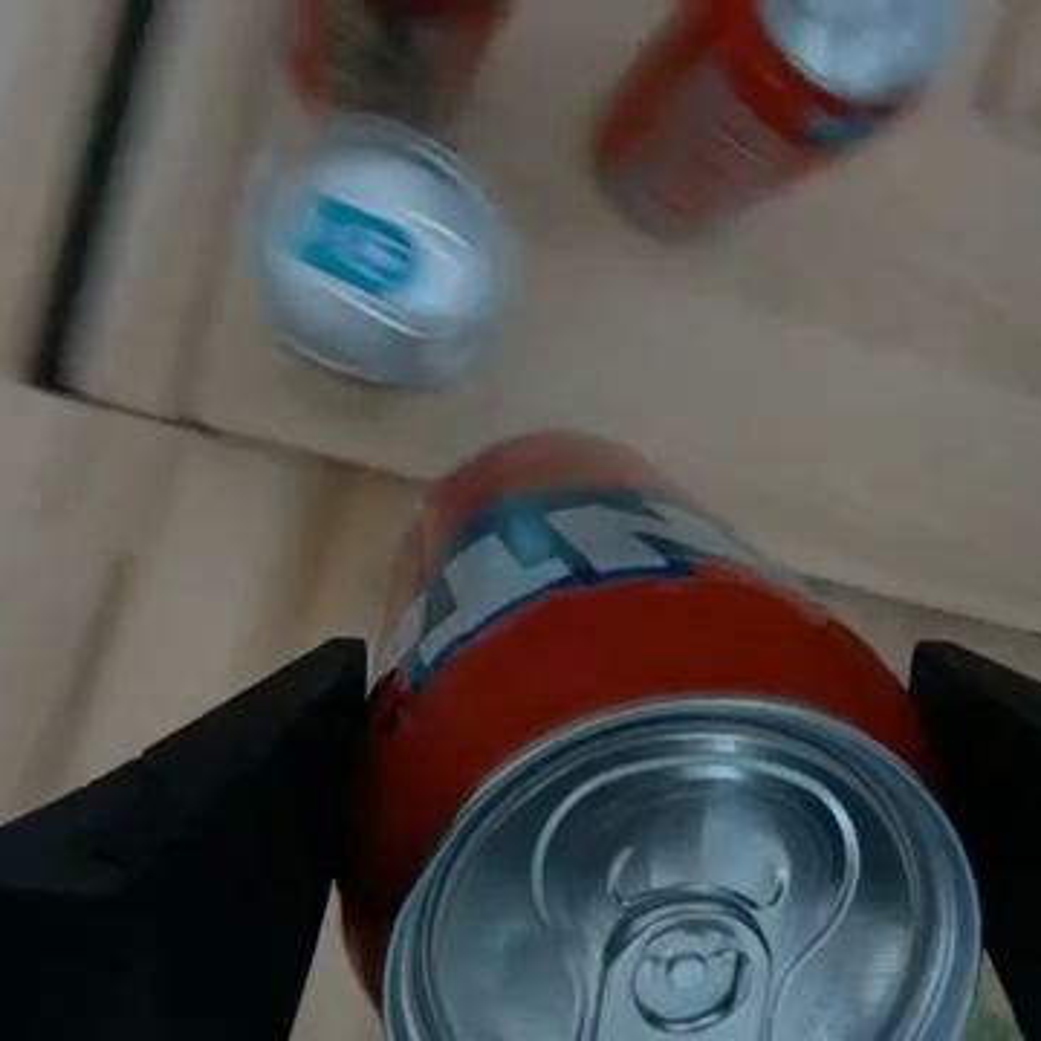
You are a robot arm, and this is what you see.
1. What gripper opening do I need for the silver-topped can at x=380, y=244?
[A] 28.2 cm
[B] 5.2 cm
[C] 16.1 cm
[D] 9.2 cm
[B]
2. Order the silver-topped can at x=380, y=244 and the red can at x=770, y=82 by distance to the camera: which is closest?
[A] the red can
[B] the silver-topped can
[B]
3. Please tell me the depth of the red-rimmed can at x=649, y=753 as seen from the camera.
[A] 7.8 cm
[B] 12.2 cm
[A]
